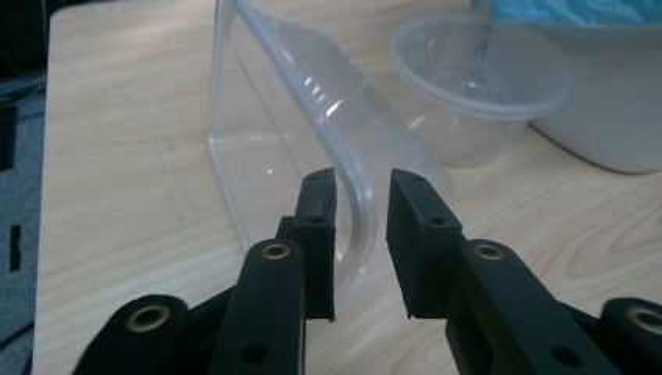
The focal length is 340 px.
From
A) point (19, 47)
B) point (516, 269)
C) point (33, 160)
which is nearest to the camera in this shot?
point (516, 269)

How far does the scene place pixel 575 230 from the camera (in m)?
0.224

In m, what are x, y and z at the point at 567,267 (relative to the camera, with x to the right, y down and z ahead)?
(0.145, 0.049, 0.206)

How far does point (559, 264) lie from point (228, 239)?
205mm

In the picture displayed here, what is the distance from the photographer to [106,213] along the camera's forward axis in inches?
8.60

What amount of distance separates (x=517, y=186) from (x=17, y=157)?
135.1cm

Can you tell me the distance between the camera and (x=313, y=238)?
7.8cm

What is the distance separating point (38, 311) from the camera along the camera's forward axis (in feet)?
0.589

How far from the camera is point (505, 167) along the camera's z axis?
0.256 m

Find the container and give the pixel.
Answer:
[272,133]

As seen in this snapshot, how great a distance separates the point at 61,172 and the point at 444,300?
0.271 metres

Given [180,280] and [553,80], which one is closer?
[180,280]

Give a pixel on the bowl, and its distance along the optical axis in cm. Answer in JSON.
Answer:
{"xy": [481, 77], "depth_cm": 31.6}

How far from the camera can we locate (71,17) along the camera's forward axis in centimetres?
37.2

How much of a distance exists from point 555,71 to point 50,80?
0.413 m

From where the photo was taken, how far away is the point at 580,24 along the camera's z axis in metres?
0.206

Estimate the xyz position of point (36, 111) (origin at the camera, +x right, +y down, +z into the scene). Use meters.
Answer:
(-1.010, -0.263, 1.154)

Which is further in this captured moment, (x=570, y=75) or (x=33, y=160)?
(x=33, y=160)

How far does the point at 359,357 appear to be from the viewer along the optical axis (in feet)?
0.560
